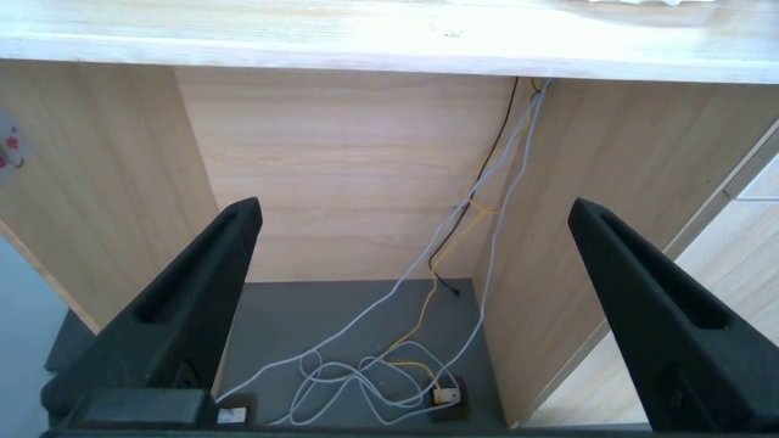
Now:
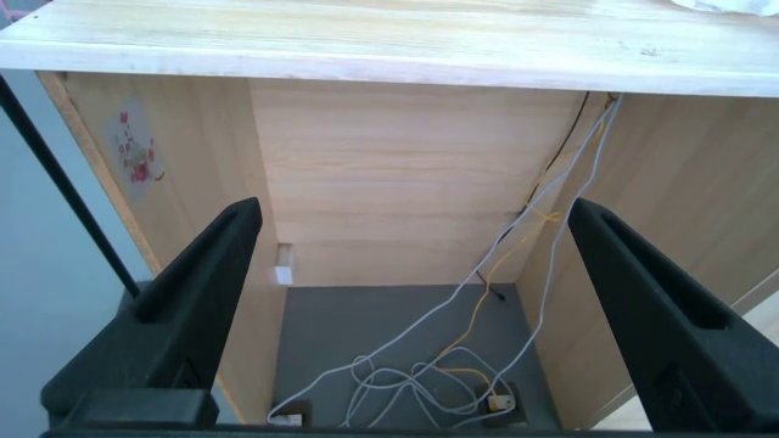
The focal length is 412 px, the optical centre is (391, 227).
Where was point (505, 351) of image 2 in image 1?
[455, 345]
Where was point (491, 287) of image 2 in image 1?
[444, 282]
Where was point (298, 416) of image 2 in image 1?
[242, 410]
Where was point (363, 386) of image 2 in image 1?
[309, 379]
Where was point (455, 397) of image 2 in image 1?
[401, 390]
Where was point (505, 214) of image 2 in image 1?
[451, 208]
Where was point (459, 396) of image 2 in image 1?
[404, 389]
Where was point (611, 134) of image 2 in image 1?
[540, 126]
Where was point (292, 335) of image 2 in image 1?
[243, 328]
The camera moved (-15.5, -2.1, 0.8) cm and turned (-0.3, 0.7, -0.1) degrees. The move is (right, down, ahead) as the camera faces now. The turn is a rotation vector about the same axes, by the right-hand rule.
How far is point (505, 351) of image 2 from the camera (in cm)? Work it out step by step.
Same point in image 1: (455, 345)
Lens distortion: small
With the camera's turn undone = (455, 345) rotated by (0.3, -0.7, 0.1) degrees = (450, 343)
Parallax in x = 450 − 505 = -55 px
Pixels from centre = 450 − 391 = 59 px
Depth = (focal length × move right − pixels from centre × move ahead) ÷ parallax = (412 × (-15.5) − 59 × 0.8) ÷ (-55) = (-6386 − 47.2) ÷ (-55) = -6433.2 ÷ (-55) = 117.0 cm
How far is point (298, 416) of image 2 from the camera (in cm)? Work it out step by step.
Same point in image 1: (242, 410)
Lens distortion: small
With the camera's turn undone = (242, 410) rotated by (0.3, -0.7, 0.1) degrees = (236, 408)
Parallax in x = 236 − 298 = -62 px
Pixels from centre = 236 − 391 = -155 px
Depth = (focal length × move right − pixels from centre × move ahead) ÷ parallax = (412 × (-15.5) − (-155) × 0.8) ÷ (-62) = (-6386 − (-124)) ÷ (-62) = -6262 ÷ (-62) = 101.0 cm
